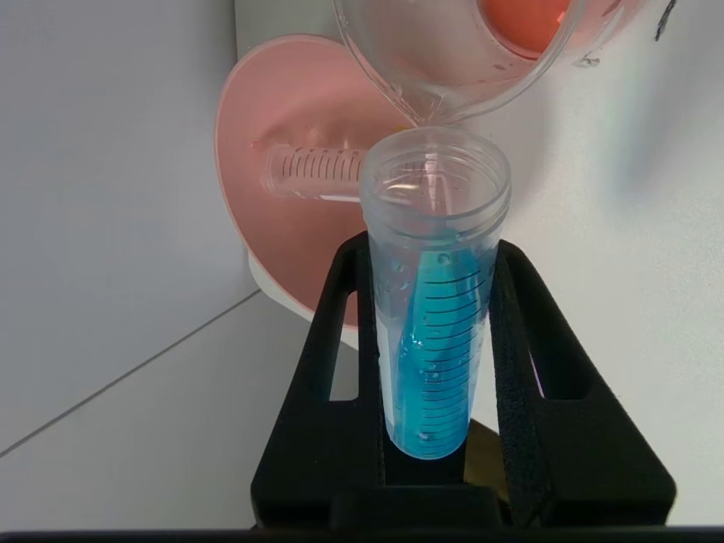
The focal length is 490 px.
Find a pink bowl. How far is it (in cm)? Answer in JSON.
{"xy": [282, 225], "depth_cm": 30.0}
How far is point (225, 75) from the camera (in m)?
0.329
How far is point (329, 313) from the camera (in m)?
0.103
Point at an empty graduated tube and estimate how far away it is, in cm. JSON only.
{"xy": [312, 170], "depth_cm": 26.6}
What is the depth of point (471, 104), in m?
0.147
